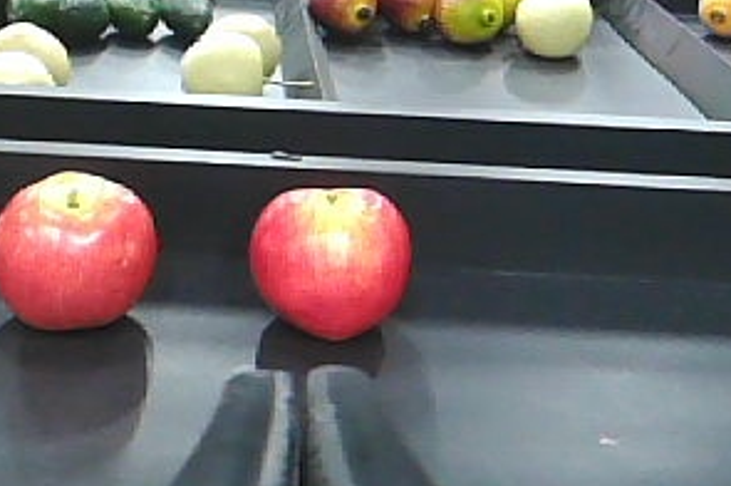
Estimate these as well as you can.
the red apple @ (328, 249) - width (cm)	9.5
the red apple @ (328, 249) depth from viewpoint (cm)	71.0
